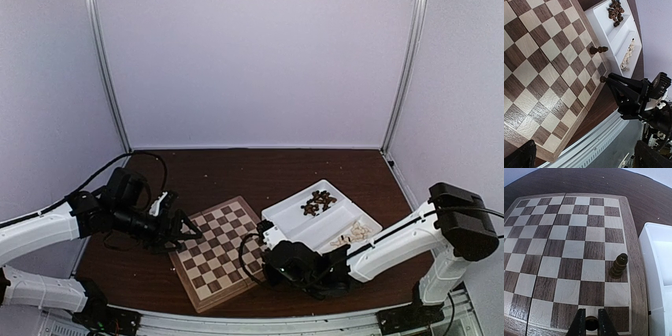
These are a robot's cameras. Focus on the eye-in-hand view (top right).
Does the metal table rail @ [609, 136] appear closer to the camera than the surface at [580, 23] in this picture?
no
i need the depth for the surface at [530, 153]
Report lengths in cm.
7.8 centimetres
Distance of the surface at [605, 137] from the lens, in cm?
38.6 centimetres
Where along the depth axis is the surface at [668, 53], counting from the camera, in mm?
609 millimetres
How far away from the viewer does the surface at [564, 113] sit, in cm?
21.6 centimetres
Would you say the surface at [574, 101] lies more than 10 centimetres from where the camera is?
yes
